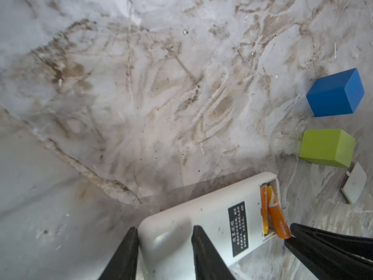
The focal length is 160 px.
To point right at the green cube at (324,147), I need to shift 0.160 metres to the right and 0.017 metres up.
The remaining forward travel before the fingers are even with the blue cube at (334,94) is 0.097 metres.
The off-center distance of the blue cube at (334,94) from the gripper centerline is 0.169 metres to the right.
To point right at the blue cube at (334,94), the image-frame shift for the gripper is up.
